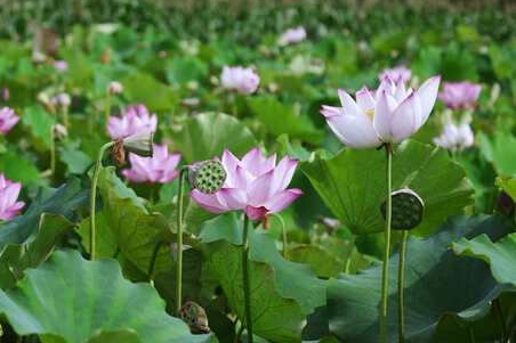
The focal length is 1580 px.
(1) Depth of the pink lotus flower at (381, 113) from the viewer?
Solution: I'd estimate 10.1 feet.
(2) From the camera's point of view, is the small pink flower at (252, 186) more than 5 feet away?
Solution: yes
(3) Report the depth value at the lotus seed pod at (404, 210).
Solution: 10.1 feet, roughly.
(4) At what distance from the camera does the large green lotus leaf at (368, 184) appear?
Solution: 11.7 feet from the camera.
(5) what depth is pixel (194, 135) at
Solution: Its depth is about 15.0 feet.
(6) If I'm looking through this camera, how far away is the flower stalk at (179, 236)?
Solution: Approximately 10.4 feet.
